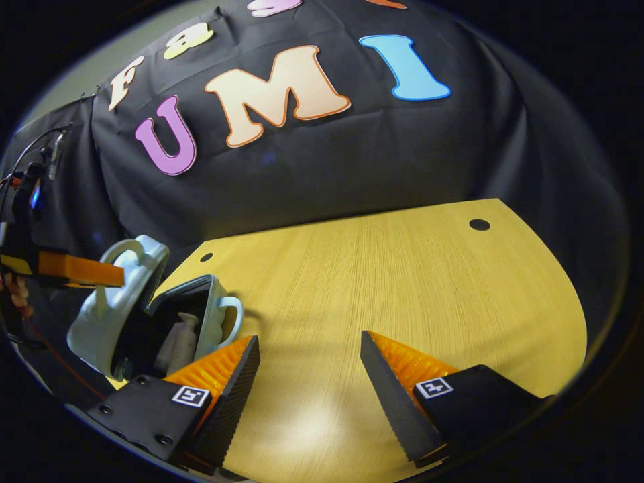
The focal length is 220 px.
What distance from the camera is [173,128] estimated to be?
0.504 meters

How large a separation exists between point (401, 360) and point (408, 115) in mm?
605

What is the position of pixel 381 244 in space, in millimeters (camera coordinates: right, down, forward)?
(146, 7, 517)

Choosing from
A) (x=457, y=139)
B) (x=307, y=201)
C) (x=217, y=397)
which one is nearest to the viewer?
(x=217, y=397)

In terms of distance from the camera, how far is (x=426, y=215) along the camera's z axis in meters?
0.572

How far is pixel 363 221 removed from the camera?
64.4 centimetres

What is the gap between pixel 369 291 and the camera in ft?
1.298

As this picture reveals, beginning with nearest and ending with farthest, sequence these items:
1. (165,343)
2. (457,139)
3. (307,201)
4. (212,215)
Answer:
(165,343) < (457,139) < (307,201) < (212,215)

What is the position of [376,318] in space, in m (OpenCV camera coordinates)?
(0.093, 0.145, 0.333)

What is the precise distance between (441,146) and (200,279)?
0.738 meters

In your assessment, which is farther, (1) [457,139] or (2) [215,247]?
(2) [215,247]

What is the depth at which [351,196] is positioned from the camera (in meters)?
0.632

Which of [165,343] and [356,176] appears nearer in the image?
[165,343]

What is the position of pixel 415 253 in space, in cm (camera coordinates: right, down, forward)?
(20.8, 2.9, 44.9)

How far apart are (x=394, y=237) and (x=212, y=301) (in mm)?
454

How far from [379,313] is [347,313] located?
5.7 cm

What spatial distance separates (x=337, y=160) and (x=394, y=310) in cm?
45.8

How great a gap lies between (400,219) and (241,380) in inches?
23.20

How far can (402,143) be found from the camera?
50.4cm

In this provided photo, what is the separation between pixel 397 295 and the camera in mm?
364

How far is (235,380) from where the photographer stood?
81 millimetres

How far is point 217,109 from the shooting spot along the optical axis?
0.489m
